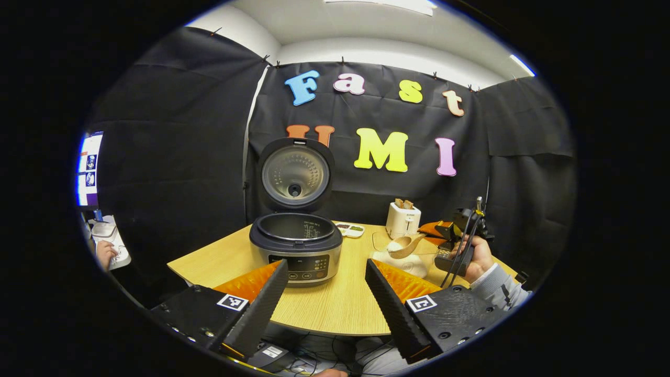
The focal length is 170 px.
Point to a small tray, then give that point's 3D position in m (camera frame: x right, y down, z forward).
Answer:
(349, 229), at (0.072, 0.209, 0.790)

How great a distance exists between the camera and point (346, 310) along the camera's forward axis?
265 mm

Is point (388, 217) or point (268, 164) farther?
point (388, 217)

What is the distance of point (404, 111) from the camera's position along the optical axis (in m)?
0.925

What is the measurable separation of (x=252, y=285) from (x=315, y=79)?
1.305 metres

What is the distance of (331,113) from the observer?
0.971 meters

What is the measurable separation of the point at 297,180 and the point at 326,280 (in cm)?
32.6

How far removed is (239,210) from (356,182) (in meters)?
0.816

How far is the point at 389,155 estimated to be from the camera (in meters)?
0.967

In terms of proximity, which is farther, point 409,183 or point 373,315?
point 409,183

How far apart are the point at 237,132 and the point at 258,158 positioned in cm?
25.2

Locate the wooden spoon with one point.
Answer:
(405,245)

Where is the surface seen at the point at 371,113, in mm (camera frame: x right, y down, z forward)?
(238, -568, 953)

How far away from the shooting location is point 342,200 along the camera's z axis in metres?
1.007

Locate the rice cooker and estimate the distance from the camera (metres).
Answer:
[296,246], 0.314 metres

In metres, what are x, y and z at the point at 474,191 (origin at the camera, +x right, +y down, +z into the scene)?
(0.916, 0.002, 0.816)

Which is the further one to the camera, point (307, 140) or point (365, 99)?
point (365, 99)

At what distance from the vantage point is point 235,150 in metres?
0.910

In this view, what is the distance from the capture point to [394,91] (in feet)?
2.999

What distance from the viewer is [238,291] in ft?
0.255
